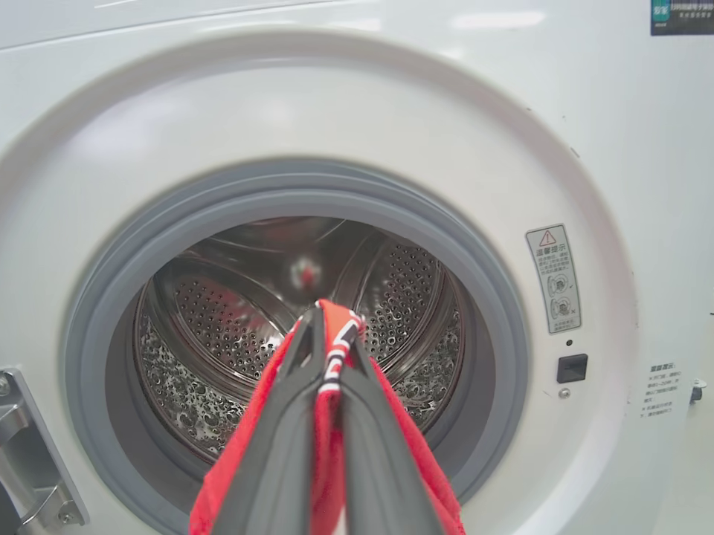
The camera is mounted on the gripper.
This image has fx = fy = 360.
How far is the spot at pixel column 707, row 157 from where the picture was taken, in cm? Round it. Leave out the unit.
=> 21
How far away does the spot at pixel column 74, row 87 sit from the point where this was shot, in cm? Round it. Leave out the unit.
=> 16
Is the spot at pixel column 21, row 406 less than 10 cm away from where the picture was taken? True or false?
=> false
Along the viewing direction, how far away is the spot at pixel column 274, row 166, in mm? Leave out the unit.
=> 204
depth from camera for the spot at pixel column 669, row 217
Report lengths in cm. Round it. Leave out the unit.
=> 22
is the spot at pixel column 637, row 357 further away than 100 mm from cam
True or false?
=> true
